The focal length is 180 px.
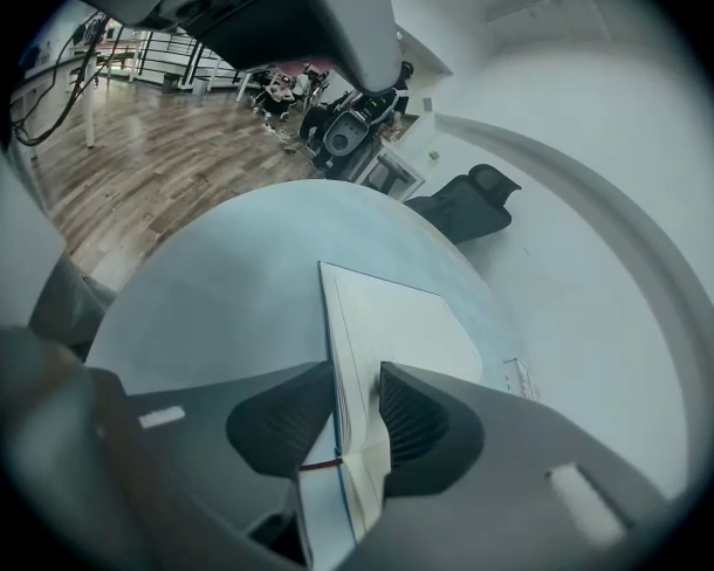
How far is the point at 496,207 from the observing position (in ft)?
2.29

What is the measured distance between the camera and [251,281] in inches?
4.64

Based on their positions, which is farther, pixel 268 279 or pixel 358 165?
pixel 358 165

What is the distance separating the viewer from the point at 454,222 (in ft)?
2.73

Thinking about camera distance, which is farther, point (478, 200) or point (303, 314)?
point (478, 200)

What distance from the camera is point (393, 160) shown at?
149.3 centimetres

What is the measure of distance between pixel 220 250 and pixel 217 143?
2049mm

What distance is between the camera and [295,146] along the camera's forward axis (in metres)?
1.90

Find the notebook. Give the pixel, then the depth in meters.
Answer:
(382, 325), 0.168 meters

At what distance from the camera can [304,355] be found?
0.12 metres

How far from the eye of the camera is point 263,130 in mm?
1688

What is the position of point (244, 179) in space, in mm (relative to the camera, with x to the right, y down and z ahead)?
(-897, -831, 1132)

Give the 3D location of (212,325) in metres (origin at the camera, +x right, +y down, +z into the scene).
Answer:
(-0.087, 0.025, 0.089)

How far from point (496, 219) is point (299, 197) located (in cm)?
90.7

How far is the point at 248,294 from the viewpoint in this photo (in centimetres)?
11.3

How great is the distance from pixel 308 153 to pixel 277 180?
103.1 centimetres

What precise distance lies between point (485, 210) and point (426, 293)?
83.3cm
